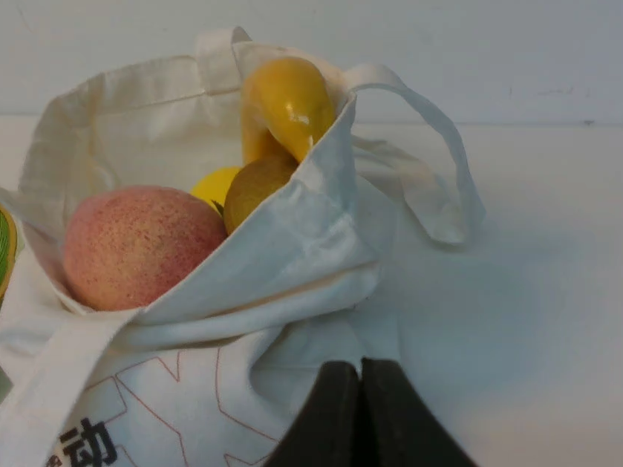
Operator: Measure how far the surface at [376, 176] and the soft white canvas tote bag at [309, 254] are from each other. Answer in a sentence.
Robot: The estimated distance from the soft white canvas tote bag at [309, 254] to the surface at [376, 176] is 24.3 centimeters.
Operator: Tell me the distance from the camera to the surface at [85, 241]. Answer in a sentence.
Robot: The image puts the surface at [85, 241] at a depth of 30.0 centimeters.
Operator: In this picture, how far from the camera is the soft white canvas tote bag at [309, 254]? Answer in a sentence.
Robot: The soft white canvas tote bag at [309, 254] sits 26.0 centimeters from the camera.
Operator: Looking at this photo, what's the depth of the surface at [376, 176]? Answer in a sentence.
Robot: Measured from the camera, the surface at [376, 176] is 49.3 centimeters away.
